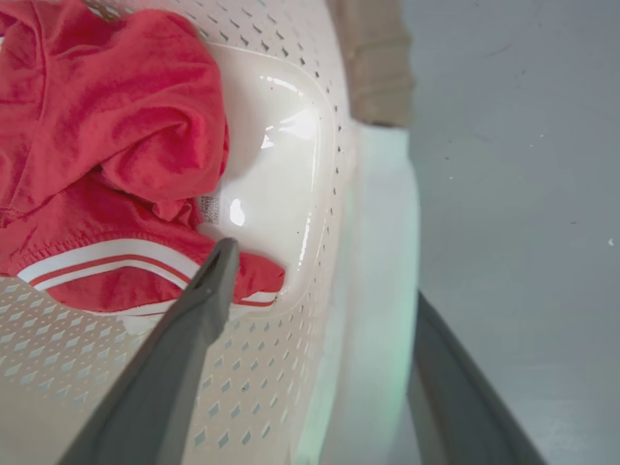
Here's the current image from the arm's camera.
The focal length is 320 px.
Prompt: Ranking the spot at pixel [197, 103] and the spot at pixel [150, 295] by distance from the camera, which comes out farther?
Response: The spot at pixel [150, 295].

Prompt: Ranking the spot at pixel [68, 111] and the spot at pixel [274, 183] by distance from the camera, which comes out farther?
Response: The spot at pixel [274, 183].

Prompt: depth from camera for the spot at pixel [53, 266]
Response: 181 mm.

Prompt: Find the depth of the spot at pixel [455, 110].
Response: 188 mm.

Prompt: How far from the camera would you say the spot at pixel [68, 259] is?
Response: 183 mm.

Prompt: what is distance between the spot at pixel [455, 110] and the spot at pixel [68, 111]
Response: 211 mm.

